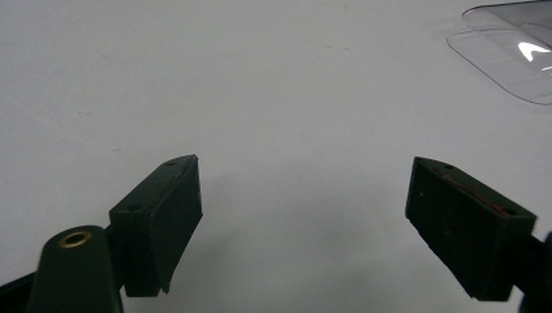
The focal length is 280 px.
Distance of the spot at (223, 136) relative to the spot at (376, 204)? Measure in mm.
The spot at (376, 204) and the spot at (223, 136) are 102 mm apart.
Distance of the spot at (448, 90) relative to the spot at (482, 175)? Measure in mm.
The spot at (482, 175) and the spot at (448, 90) are 84 mm apart.
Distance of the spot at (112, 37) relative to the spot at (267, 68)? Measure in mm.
The spot at (267, 68) and the spot at (112, 37) are 134 mm apart.
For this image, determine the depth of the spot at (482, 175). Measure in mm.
Judging by eye, the spot at (482, 175) is 177 mm from the camera.
